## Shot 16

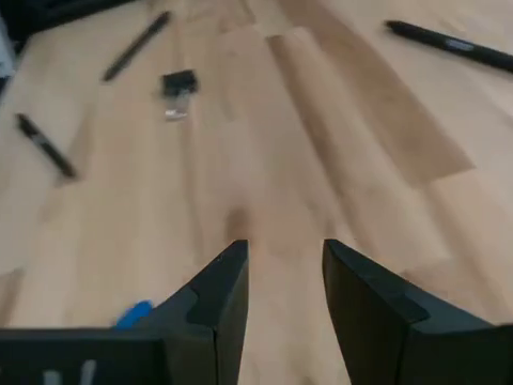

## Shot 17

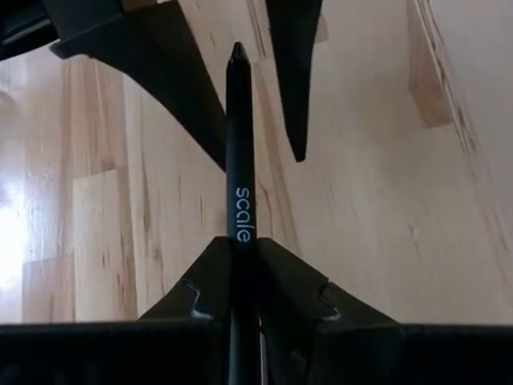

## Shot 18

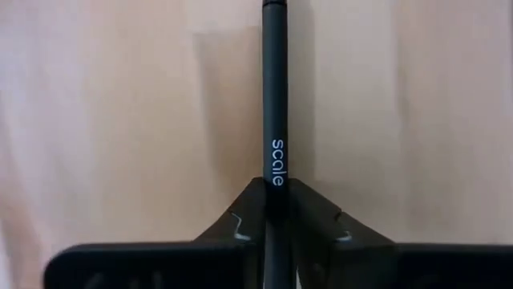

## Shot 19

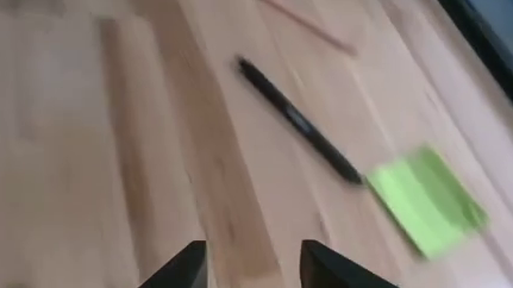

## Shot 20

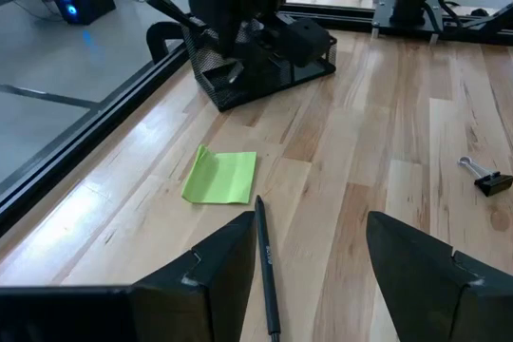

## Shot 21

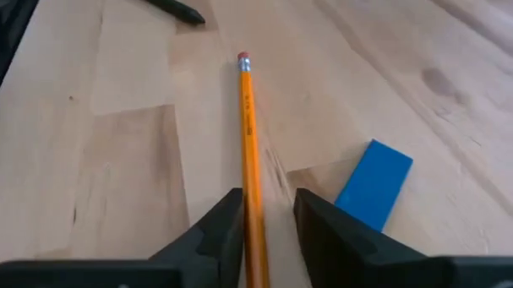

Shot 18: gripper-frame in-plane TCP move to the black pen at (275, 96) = 0.4 cm left; 4.0 cm up
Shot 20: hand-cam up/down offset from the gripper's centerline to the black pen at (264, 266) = 11.6 cm down
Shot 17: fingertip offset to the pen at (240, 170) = 0.4 cm left; 2.7 cm up; 0.3 cm forward
